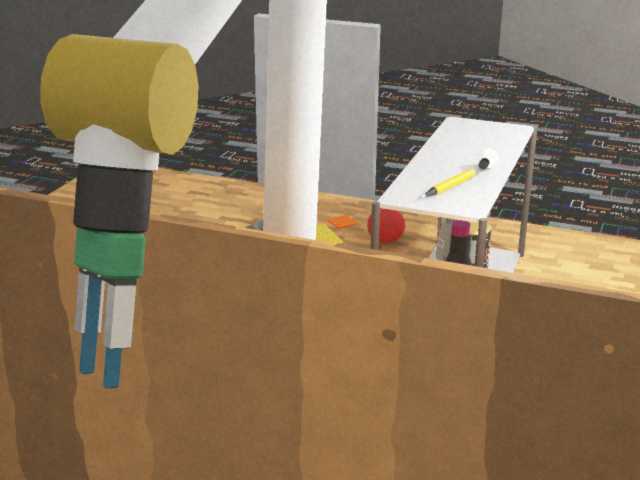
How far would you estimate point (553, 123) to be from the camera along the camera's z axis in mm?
4869

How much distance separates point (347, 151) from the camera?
12.684 feet

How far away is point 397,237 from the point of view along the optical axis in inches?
79.33

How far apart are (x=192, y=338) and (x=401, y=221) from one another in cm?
81.8

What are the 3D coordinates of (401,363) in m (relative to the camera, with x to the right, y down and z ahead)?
(0.100, 0.152, 1.183)

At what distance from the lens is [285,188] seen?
139.5 cm

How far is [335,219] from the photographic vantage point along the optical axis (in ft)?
7.032

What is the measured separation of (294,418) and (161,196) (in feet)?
3.604

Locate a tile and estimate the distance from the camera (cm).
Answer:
[342, 221], 213.4 cm

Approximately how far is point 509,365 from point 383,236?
894 millimetres

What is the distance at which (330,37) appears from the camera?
3.696 m

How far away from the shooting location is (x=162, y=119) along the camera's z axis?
90.0cm

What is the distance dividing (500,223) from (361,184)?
1.792m

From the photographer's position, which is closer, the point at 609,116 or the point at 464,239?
the point at 464,239

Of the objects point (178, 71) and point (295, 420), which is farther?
point (295, 420)

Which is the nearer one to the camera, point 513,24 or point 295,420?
point 295,420

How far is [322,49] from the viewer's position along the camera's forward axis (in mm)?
1358

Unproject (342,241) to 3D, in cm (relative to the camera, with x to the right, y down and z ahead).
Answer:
(4.6, 0.3, 197.3)
